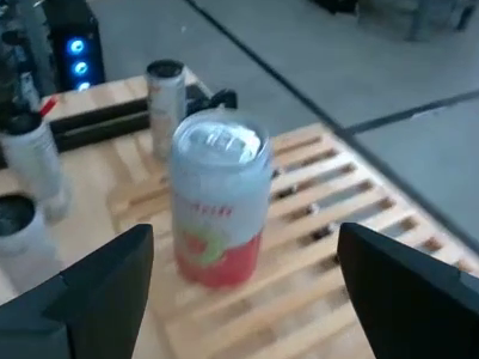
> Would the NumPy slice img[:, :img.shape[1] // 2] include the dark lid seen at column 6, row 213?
yes
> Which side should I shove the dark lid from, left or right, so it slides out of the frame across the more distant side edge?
left
